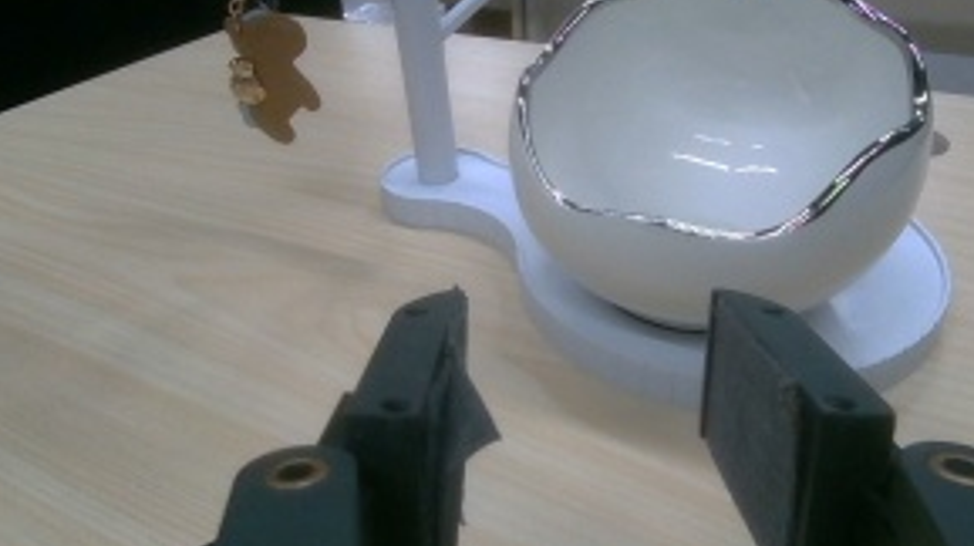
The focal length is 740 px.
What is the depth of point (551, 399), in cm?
25.2
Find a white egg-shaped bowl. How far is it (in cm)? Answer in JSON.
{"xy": [722, 112], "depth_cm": 28.3}
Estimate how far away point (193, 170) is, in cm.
41.2
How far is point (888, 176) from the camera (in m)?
0.201
